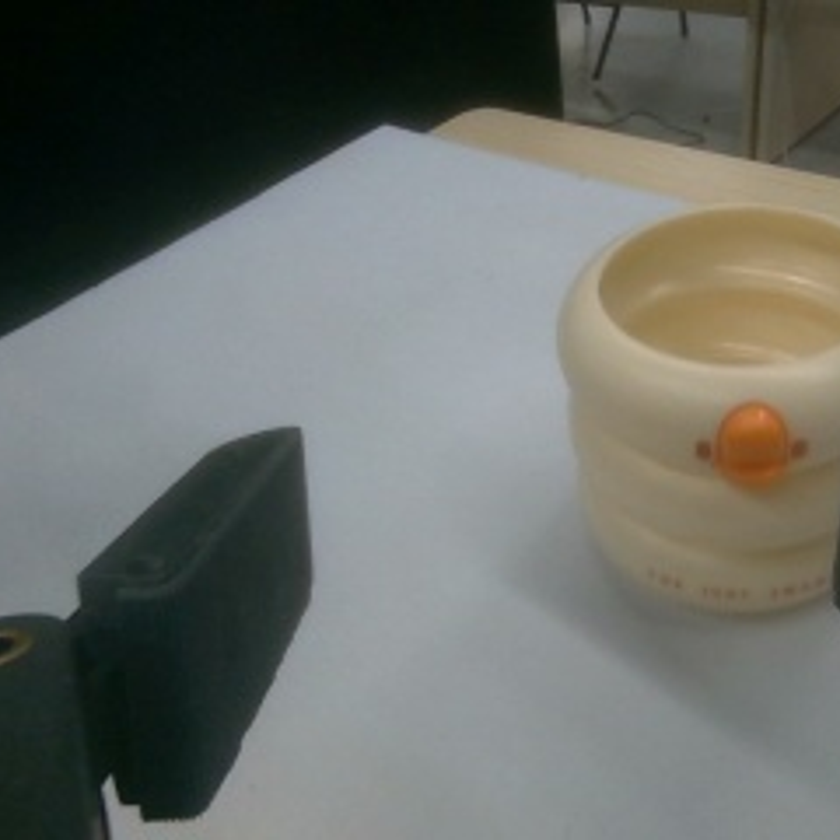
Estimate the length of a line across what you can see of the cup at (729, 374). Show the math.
Physical size ≈ 12.7 cm
Opposite edges: (634, 578), (805, 213)
Size in pixels = sqrt((805 - 634)^2 + (578 - 213)^2) = 403 px
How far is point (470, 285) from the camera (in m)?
0.41
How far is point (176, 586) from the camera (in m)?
0.06
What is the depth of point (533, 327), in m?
0.38
